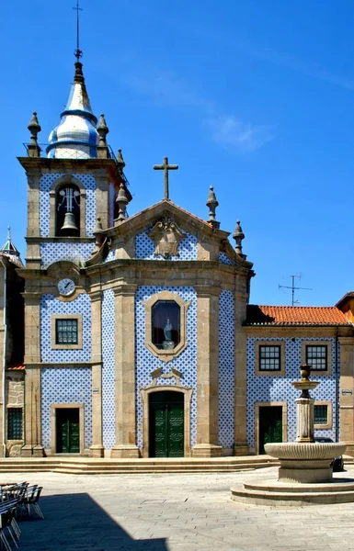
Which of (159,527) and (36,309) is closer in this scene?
(159,527)

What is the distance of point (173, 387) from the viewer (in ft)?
92.8

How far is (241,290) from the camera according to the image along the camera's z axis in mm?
30016

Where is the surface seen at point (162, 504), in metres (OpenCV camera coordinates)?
(-0.32, 5.01, 17.30)

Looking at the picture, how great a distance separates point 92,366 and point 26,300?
11.8 feet

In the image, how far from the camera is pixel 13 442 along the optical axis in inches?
1169

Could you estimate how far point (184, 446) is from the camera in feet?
92.0

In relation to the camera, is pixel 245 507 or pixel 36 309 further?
pixel 36 309

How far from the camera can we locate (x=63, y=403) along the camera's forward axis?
29.7m

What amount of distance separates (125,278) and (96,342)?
2.82 metres

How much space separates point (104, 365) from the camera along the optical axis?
29.0 meters

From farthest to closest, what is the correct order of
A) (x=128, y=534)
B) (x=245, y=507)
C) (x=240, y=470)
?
(x=240, y=470) > (x=245, y=507) > (x=128, y=534)

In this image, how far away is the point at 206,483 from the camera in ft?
72.9

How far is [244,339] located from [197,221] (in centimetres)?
489

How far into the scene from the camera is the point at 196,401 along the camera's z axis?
28.2 meters

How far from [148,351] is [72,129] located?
9839mm

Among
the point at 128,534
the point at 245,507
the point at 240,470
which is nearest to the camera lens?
the point at 128,534

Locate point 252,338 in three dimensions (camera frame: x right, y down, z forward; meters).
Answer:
(2.87, 2.40, 30.12)

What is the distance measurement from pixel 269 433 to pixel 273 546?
59.4 feet

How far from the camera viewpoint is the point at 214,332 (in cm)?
2873

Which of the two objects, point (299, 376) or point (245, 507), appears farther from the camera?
point (299, 376)

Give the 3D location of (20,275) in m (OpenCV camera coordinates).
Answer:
(-5.93, 0.02, 30.06)

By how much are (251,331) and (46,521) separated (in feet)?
52.2
